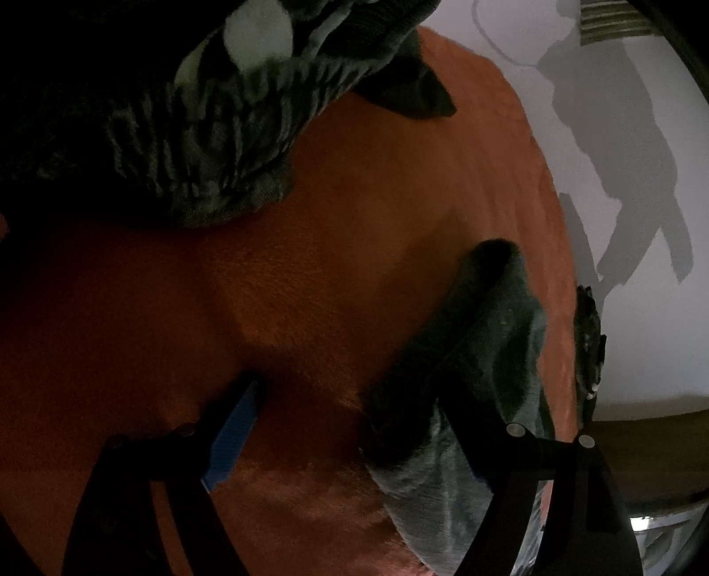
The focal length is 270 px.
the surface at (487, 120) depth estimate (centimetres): 33.2
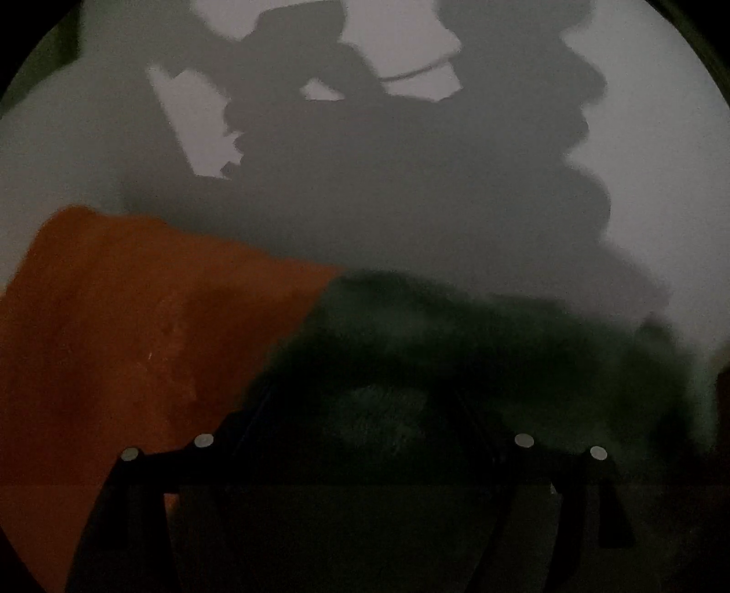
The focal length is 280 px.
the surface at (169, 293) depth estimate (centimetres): 25.4
